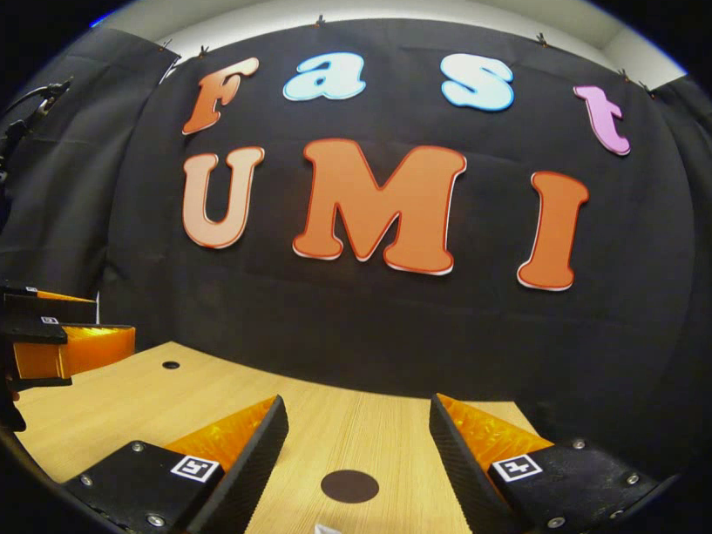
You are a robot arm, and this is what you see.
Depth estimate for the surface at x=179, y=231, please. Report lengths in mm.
697 millimeters, roughly.
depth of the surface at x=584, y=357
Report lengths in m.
Looks like 0.491 meters.
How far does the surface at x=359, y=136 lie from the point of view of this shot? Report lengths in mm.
Estimated at 564 millimeters.
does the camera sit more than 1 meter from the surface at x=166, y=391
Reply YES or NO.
NO.
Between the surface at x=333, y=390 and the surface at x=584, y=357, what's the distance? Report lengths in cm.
Somewhere around 66.1 centimeters.
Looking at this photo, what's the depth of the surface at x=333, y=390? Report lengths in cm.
That's 63.1 centimeters.
